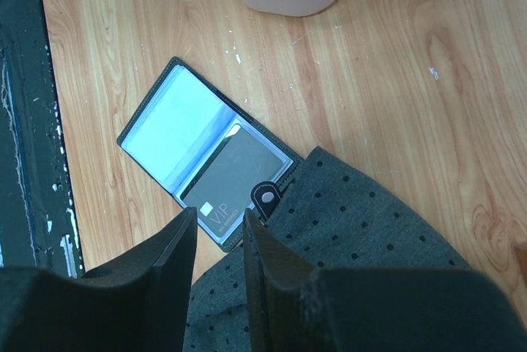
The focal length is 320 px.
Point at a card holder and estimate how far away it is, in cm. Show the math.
Location: (195, 141)
Opposite edges: (169, 193), (240, 108)
Span in the image = √((240 − 169)² + (193 − 108)²) = 111 px
Real span ≈ 10.0 cm
Distance from the camera = focal length × real span ÷ span in the image = 320 × 10.0 ÷ 111 = 28.8 cm
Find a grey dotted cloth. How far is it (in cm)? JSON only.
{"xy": [339, 220], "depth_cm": 23.0}
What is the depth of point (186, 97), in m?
0.284
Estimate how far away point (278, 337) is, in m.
0.055
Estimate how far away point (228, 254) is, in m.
0.270
